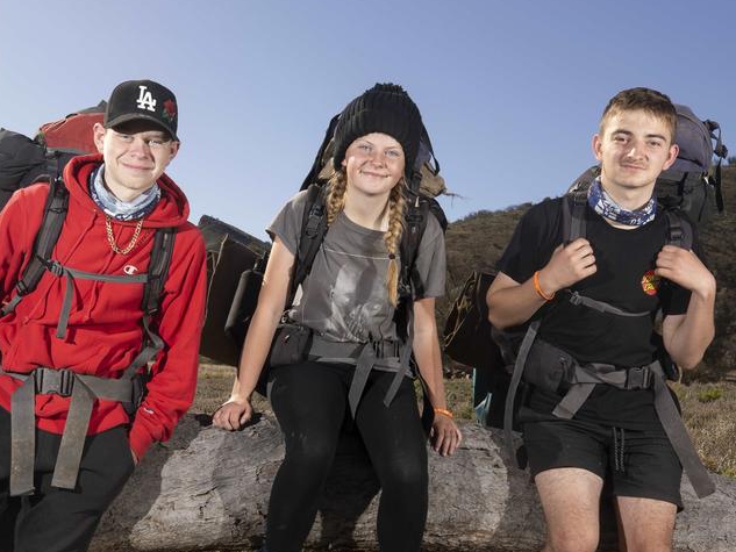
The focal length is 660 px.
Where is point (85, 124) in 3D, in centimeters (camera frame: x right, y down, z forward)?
(-234, -125, 544)

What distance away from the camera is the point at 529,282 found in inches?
155

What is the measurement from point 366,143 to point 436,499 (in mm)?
2377

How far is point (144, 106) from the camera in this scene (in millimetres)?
3647

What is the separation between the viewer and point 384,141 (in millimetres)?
4261

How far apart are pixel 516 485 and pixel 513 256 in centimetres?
156

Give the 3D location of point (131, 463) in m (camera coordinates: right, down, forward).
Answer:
(-1.24, 0.99, 3.47)

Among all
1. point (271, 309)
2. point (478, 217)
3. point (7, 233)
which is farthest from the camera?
point (478, 217)

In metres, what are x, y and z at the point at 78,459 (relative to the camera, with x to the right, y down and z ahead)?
(-1.43, 0.91, 3.26)

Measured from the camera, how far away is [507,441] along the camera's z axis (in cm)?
417

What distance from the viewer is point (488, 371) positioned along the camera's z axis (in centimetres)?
480

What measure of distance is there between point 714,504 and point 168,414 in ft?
12.0

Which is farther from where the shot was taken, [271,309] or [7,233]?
[271,309]

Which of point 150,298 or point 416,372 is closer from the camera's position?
point 150,298

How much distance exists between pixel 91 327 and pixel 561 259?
2.62m

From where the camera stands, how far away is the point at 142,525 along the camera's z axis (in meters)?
4.15

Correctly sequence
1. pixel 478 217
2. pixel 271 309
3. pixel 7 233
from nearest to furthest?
1. pixel 7 233
2. pixel 271 309
3. pixel 478 217

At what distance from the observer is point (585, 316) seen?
4.09 metres

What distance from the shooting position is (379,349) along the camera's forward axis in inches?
160

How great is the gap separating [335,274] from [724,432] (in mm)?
7706

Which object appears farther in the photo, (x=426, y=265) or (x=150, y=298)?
(x=426, y=265)

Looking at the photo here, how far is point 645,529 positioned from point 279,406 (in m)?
2.15

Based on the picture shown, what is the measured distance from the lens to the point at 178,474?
421cm
